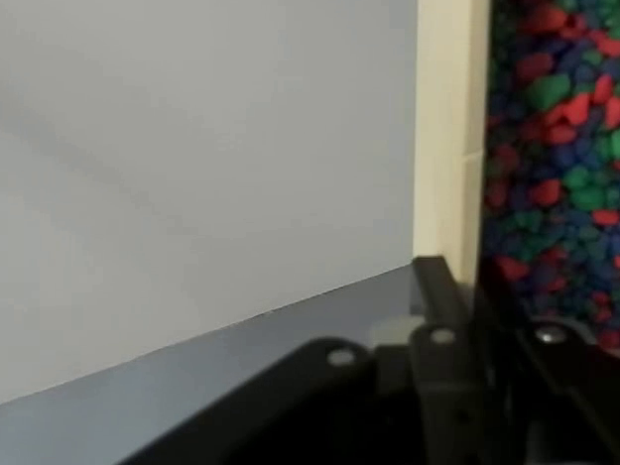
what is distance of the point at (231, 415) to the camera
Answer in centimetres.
10.5 centimetres
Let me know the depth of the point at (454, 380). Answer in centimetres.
10.9 centimetres
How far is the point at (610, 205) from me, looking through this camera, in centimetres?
20.7 centimetres
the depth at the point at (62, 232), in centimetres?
55.7 centimetres
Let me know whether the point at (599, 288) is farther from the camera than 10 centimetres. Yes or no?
Yes
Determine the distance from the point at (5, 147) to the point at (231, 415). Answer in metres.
0.429 metres
